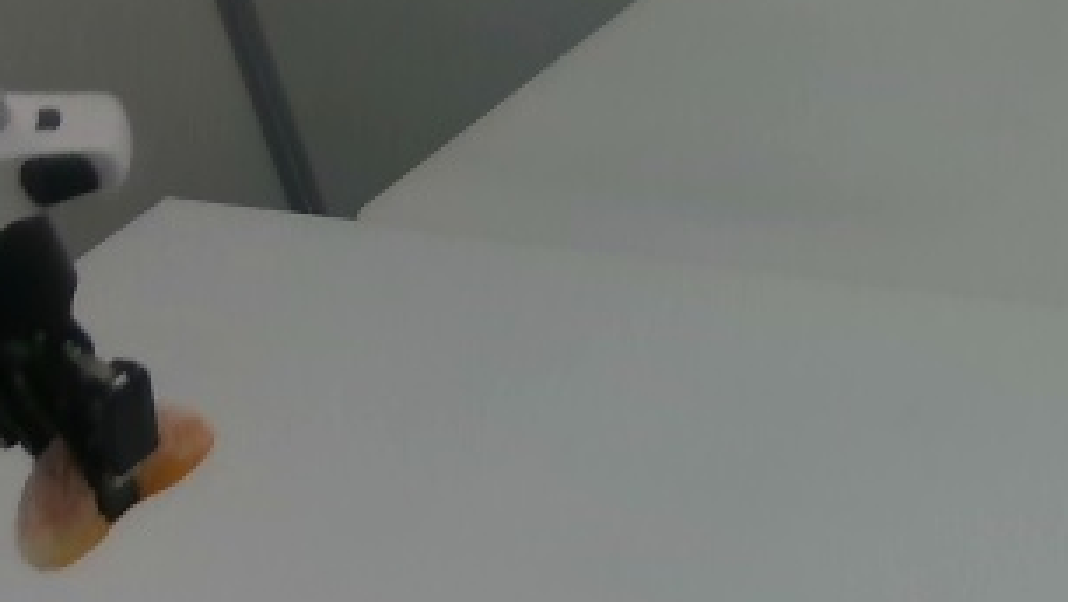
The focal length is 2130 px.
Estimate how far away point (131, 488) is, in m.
1.090
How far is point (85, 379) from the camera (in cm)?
103.0
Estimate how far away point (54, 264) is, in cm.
101.6
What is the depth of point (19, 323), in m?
1.004
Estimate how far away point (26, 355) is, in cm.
103.0
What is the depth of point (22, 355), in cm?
103.2
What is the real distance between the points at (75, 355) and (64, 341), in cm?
0.9
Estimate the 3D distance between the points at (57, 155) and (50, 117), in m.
0.033
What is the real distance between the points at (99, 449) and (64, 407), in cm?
2.7
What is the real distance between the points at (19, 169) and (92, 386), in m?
0.119
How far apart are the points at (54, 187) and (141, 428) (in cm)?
14.2
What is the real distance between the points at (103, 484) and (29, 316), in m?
0.114
